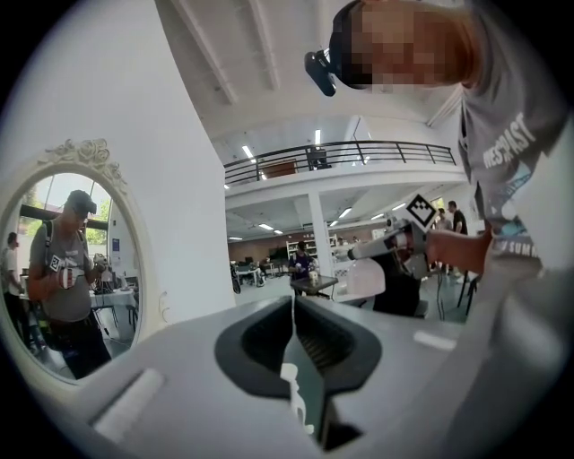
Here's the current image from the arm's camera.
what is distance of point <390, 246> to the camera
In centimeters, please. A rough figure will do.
about 22 cm
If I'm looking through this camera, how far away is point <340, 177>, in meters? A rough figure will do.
about 2.82 m
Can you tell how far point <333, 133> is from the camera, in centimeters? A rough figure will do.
about 447 cm
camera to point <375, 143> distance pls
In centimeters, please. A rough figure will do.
about 315 cm
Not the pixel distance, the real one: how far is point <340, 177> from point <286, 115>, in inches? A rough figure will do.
about 87 in
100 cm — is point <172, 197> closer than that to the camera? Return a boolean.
true
